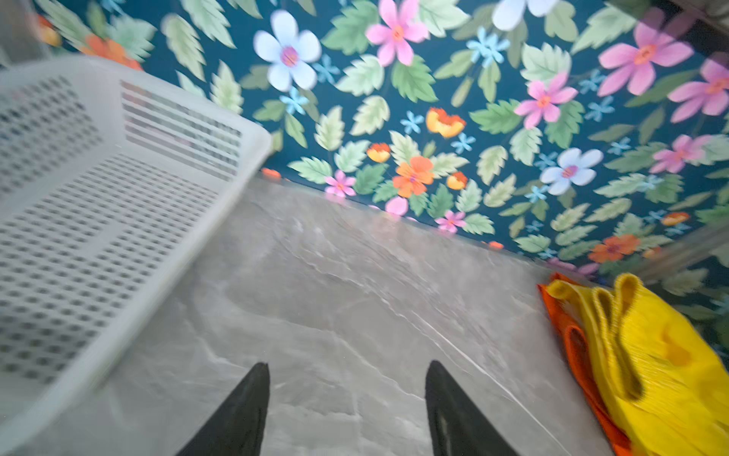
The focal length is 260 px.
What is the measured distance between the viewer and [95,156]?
350 mm

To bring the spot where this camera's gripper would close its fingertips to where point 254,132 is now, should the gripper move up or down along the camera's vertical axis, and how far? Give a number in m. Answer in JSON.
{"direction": "up", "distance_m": 0.177}

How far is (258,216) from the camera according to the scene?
0.39 meters

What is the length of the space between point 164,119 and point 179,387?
0.33 m

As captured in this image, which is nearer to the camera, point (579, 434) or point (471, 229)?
point (579, 434)

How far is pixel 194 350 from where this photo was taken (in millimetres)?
262

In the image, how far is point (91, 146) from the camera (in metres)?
0.34

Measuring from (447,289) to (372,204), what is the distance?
0.681 feet

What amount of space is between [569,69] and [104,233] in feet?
2.06

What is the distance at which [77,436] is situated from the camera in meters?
0.20

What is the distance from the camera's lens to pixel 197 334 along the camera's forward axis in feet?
0.89

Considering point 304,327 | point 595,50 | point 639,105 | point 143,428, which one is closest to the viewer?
point 143,428

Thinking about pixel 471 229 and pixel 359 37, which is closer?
pixel 359 37

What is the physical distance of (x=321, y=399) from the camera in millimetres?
271

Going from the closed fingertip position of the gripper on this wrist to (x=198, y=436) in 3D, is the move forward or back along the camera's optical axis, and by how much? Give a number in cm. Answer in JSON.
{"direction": "back", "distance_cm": 2.7}

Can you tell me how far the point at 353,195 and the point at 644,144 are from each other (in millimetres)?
483

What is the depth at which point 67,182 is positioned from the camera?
320 mm

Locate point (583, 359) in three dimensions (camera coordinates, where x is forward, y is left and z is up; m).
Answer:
(0.391, -0.361, -0.185)

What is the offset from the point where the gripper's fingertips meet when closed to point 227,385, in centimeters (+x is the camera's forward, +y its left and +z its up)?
(15.9, 12.1, -9.3)

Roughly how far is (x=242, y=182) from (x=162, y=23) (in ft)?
0.83

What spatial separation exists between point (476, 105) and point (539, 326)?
14.44 inches

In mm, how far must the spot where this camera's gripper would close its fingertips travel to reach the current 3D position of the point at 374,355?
246

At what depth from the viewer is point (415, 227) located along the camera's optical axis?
500 millimetres

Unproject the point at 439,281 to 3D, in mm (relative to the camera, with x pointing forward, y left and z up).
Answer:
(432, -153, -80)

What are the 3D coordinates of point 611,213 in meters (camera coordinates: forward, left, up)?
(0.504, -0.522, 0.032)

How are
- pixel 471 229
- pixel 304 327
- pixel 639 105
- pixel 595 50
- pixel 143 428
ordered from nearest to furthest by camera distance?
pixel 143 428 < pixel 304 327 < pixel 595 50 < pixel 639 105 < pixel 471 229

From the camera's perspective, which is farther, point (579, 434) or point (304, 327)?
point (579, 434)
